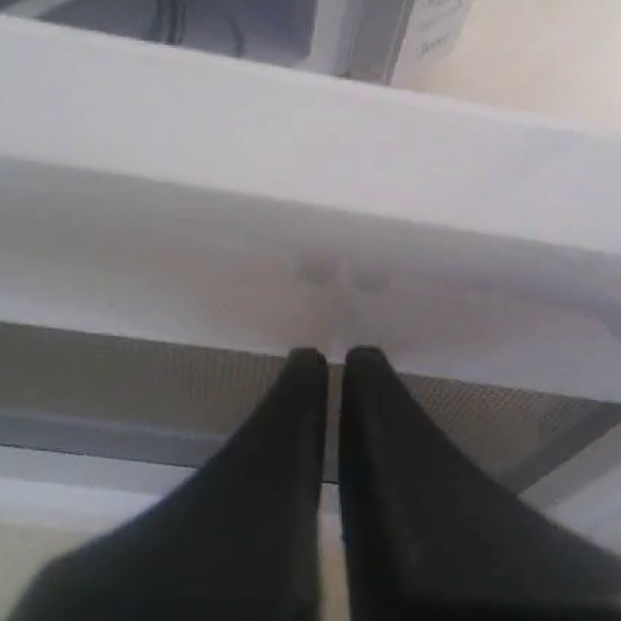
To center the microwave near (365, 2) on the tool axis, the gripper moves 0.01 m right and 0.06 m up.
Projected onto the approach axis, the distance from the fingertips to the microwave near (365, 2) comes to 0.29 m.
